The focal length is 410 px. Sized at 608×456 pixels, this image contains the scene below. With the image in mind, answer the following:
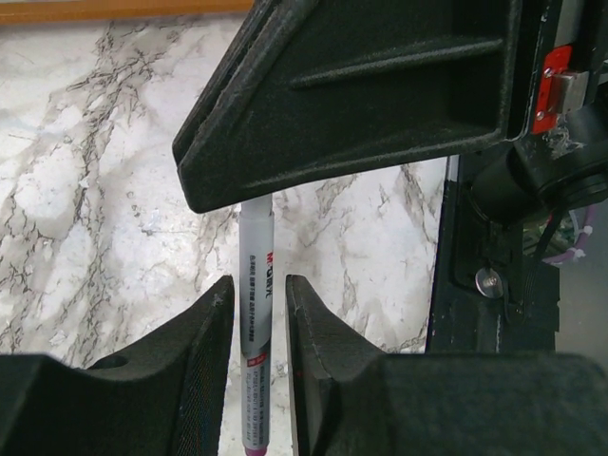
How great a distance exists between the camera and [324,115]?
0.333 ft

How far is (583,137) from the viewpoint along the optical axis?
296mm

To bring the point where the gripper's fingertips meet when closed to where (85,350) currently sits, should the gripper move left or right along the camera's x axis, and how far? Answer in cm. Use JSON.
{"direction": "left", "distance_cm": 13.7}

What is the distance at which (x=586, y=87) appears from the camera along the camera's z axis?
0.102 m

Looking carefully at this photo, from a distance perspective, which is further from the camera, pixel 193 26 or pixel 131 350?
pixel 193 26

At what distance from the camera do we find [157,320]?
0.982 feet

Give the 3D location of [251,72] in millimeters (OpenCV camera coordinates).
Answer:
(-12, -34, 91)

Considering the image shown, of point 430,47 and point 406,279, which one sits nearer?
point 430,47

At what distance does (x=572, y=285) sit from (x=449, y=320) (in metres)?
0.145

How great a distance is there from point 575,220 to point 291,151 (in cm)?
44.8

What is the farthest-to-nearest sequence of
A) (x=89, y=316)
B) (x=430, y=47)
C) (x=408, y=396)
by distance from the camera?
1. (x=89, y=316)
2. (x=430, y=47)
3. (x=408, y=396)

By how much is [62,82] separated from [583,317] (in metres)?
0.527

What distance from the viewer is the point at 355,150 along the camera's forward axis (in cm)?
10.8

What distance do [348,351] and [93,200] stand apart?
301 millimetres

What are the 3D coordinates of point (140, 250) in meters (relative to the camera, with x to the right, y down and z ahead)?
(-0.129, 0.017, 0.315)

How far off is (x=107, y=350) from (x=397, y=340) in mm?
226

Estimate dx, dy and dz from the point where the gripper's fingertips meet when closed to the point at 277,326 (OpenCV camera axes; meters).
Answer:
(-0.005, 0.057, 0.175)

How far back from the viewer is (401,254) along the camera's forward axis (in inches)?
14.91

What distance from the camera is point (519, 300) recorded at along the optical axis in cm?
38.5

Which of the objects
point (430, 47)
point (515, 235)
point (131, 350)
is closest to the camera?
point (131, 350)

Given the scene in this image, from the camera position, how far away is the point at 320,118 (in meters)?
0.101

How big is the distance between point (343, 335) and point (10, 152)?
342mm

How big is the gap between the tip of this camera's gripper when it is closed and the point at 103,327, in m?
0.196

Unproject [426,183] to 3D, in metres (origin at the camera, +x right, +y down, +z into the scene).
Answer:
(0.121, -0.044, 0.417)

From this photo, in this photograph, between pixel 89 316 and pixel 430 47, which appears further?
pixel 89 316

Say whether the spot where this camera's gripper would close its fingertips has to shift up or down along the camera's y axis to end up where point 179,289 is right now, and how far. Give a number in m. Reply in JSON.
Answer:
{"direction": "down", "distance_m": 0.027}

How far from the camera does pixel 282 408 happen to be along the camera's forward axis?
0.301 metres
